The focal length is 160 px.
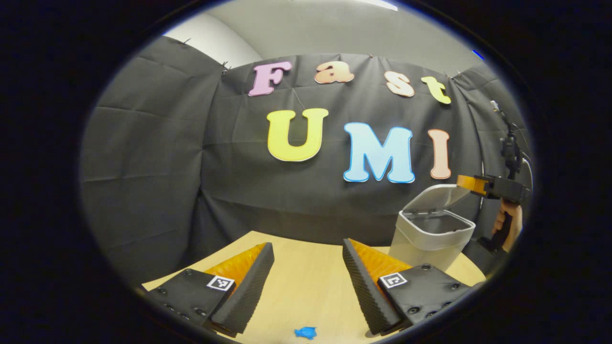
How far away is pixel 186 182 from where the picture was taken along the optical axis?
766mm

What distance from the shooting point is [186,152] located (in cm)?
75.4

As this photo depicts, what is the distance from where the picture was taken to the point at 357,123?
0.654 metres

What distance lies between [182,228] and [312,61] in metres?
1.469

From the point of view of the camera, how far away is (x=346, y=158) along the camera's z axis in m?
0.684

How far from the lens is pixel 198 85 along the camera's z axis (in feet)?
2.311

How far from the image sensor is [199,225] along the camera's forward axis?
853mm

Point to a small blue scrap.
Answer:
[305,332]

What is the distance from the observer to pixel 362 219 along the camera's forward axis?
0.678 metres

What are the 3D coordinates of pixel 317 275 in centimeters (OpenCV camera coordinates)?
(4.4, 41.4, 45.5)

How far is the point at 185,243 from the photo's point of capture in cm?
69.8

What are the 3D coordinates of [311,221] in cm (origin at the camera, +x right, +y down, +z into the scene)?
(2.7, 24.7, 72.4)

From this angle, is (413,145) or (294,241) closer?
(413,145)

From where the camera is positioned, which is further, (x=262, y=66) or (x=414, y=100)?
(x=262, y=66)

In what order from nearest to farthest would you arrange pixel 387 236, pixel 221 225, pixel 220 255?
pixel 220 255 → pixel 387 236 → pixel 221 225

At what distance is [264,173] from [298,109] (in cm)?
41.7

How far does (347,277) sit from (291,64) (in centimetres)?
130.0

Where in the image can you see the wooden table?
(306,296)

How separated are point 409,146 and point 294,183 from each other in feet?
1.958

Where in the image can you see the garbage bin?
[430,239]

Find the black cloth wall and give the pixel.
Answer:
(143, 167)
